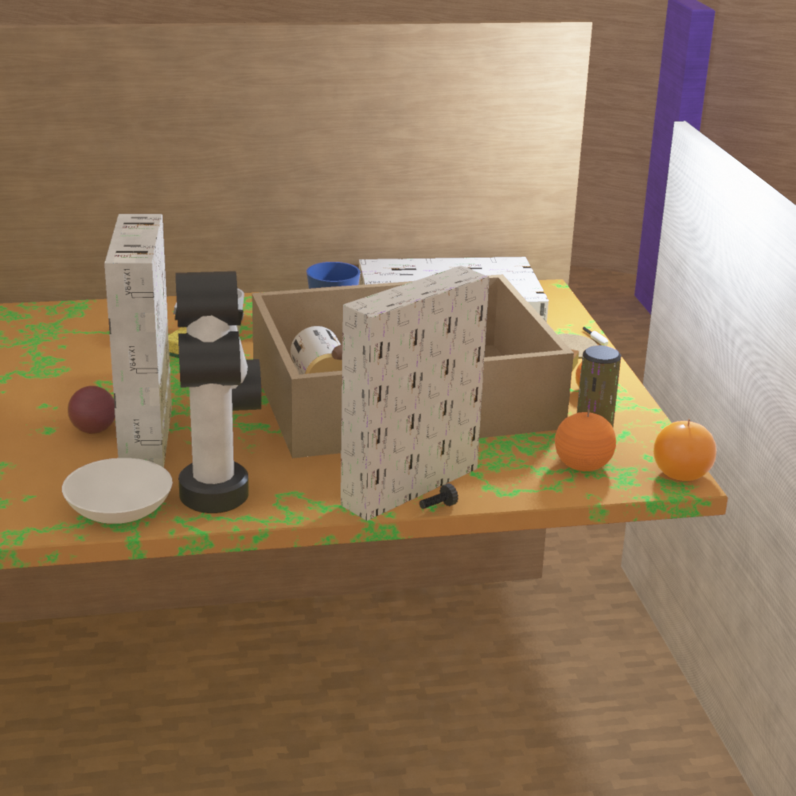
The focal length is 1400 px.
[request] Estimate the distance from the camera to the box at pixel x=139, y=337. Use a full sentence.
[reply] Seen from the camera, the box at pixel x=139, y=337 lies at a depth of 1.77 m.
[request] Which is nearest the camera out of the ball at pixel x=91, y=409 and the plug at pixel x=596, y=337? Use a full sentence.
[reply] In the depth comparison of the ball at pixel x=91, y=409 and the plug at pixel x=596, y=337, the closer one is the ball.
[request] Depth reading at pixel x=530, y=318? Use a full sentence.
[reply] Pixel x=530, y=318 has a depth from the camera of 2.07 m.
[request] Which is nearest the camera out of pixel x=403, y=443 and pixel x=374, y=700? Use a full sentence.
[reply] Of pixel x=403, y=443 and pixel x=374, y=700, the shallower in depth is pixel x=403, y=443.
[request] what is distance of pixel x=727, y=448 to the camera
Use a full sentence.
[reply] The depth of pixel x=727, y=448 is 2.29 m.
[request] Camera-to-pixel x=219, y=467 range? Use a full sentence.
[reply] The range from the camera to pixel x=219, y=467 is 1.76 m.
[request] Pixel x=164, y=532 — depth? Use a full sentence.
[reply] Pixel x=164, y=532 has a depth from the camera of 1.73 m.
